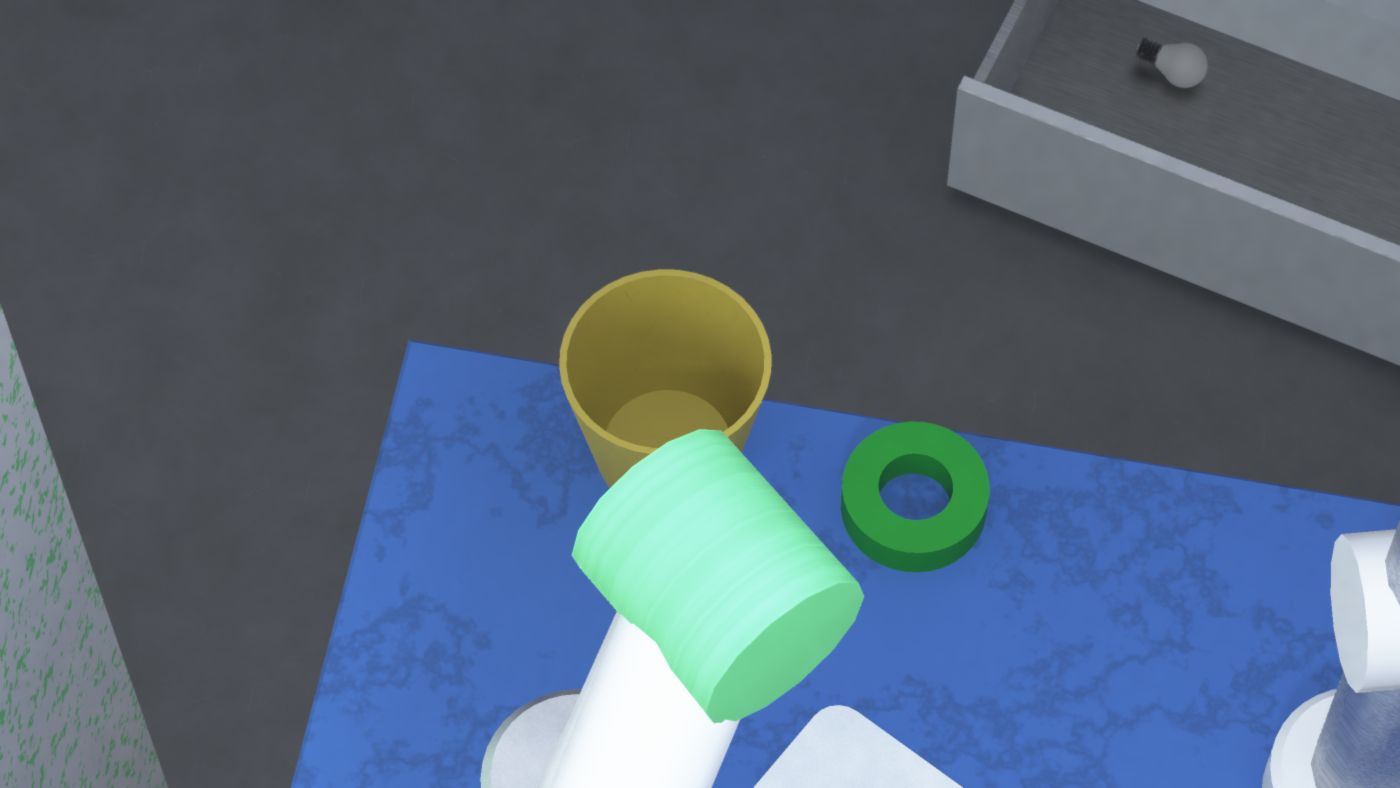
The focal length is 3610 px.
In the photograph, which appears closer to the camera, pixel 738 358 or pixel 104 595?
pixel 738 358

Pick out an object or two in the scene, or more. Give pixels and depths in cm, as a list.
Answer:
- cup [662, 365]: 157.5 cm

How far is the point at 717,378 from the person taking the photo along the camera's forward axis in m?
1.568

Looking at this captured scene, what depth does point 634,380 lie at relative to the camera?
157.7cm

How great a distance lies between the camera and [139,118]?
267.8 cm

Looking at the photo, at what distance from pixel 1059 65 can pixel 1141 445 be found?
316 mm

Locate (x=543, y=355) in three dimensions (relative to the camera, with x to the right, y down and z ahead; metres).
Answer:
(-0.112, -0.028, 2.581)

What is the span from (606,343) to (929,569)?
0.169m

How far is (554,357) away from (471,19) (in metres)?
0.299

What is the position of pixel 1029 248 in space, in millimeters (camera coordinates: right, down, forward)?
(239, -106, 2623)

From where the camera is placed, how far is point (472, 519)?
1563 mm

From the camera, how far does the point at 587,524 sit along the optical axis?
1.102 metres

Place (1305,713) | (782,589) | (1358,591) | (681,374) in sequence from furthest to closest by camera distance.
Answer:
(681,374) → (1305,713) → (1358,591) → (782,589)

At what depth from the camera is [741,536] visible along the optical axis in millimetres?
1085

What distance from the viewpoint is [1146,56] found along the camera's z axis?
266.6 centimetres

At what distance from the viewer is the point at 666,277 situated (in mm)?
1528

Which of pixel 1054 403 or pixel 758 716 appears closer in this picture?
pixel 758 716

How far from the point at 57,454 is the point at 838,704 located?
1147 mm
